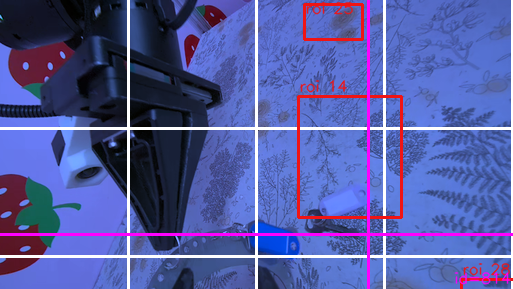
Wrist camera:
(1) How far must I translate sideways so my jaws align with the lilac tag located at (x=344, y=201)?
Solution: 12.2 cm right
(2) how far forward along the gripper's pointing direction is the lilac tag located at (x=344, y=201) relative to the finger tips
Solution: 12.3 cm
